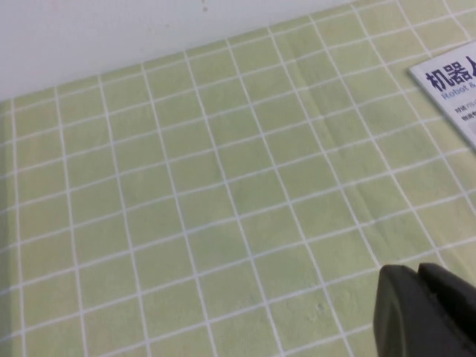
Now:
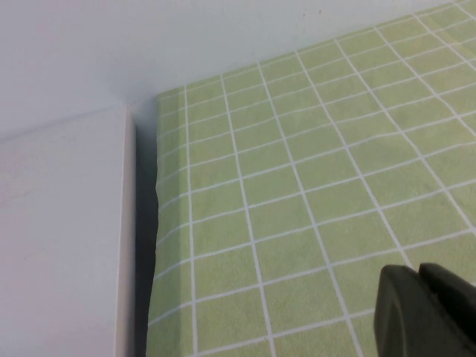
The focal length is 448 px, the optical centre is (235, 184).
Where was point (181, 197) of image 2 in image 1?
[11, 291]
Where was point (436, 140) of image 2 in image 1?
[266, 233]
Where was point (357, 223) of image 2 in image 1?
[187, 341]
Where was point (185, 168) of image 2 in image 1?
[15, 246]
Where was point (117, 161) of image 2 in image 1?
out of view
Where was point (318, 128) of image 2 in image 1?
[160, 199]
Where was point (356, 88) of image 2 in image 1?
[202, 142]
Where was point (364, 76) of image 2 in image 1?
[210, 123]
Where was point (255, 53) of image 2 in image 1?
[95, 66]
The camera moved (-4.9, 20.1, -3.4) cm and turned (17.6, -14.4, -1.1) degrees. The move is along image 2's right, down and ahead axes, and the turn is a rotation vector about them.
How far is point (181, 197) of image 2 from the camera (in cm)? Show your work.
Same point in image 1: (11, 291)
Lens distortion: small
Without the rotation = (11, 291) rotated by (-17.6, 14.4, 1.1) degrees = (117, 432)
Parallax in y = 432 − 197 = 235 px
Pixels from centre = 432 − 184 = 248 px
Depth = (focal length × move down − pixels from centre × move ahead) ÷ parallax = (448 × 20.1 − 248 × (-3.4)) ÷ 235 = (9004.8 − (-843.2)) ÷ 235 = 9848 ÷ 235 = 41.9 cm
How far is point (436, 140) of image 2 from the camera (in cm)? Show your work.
Same point in image 1: (266, 233)
Lens distortion: small
Without the rotation = (266, 233) rotated by (-17.6, 14.4, 1.1) degrees = (390, 392)
Parallax in y = 392 − 140 = 252 px
Pixels from centre = 392 − 184 = 208 px
Depth = (focal length × move down − pixels from centre × move ahead) ÷ parallax = (448 × 20.1 − 208 × (-3.4)) ÷ 252 = (9004.8 − (-707.2)) ÷ 252 = 9712 ÷ 252 = 38.5 cm
